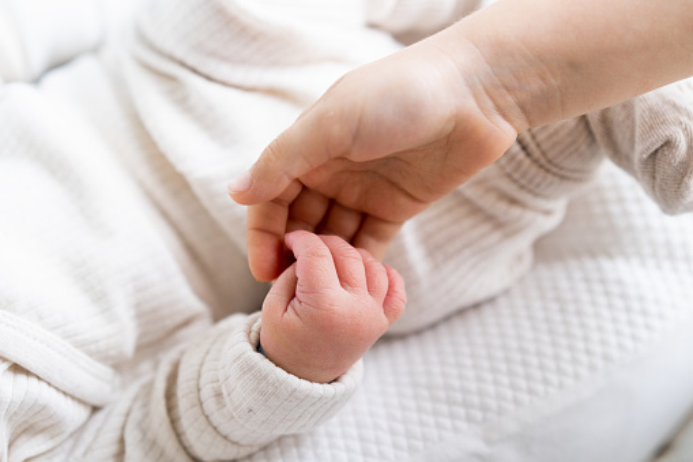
Does the baby's sleeve cuff @ (274, 390) fit in 2.4 cm of space side to side? Answer yes or no.
no
How far back from the lens is the baby's sleeve cuff @ (274, 390)? A rough figure will do.
Depth: 35 cm.
